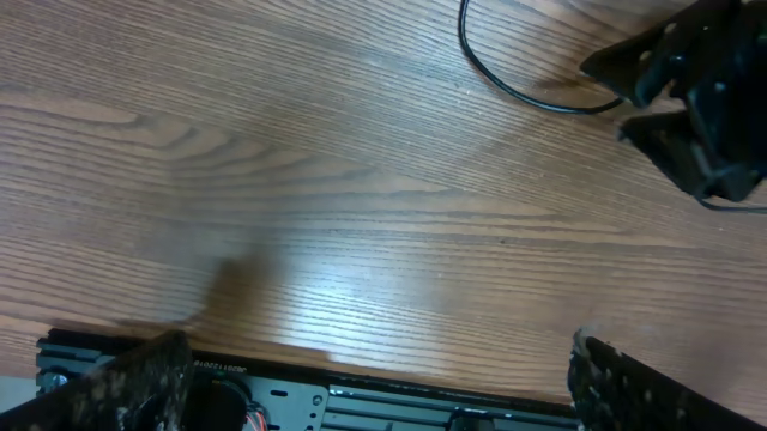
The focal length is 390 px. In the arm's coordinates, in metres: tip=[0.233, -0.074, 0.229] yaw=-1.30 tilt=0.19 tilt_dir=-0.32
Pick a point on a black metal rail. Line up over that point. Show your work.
Black metal rail: pixel (396, 401)
Going straight down, the gripper lands at: (352, 172)
Gap right in the image ≈ 0.038 m
Gap up in the image ≈ -0.223 m
Image right, in the arm's axes = (cos(yaw), sin(yaw)) = (cos(-1.30), sin(-1.30)) = (0.267, -0.964)
Image up, in the arm's axes = (-sin(yaw), cos(yaw)) = (0.964, 0.267)
Move = gap right · image right + gap up · image up = 0.038 · (0.267, -0.964) + (-0.223) · (0.964, 0.267) = (-0.205, -0.096) m
Goal = tip + move = (0.233, -0.074) + (-0.205, -0.096) = (0.028, -0.170) m
Length of the move = √((-0.205)² + (-0.096)²) = 0.226 m
Lined up to begin with (within 0.02 m)? 0.226 ≥ 0.02, so no
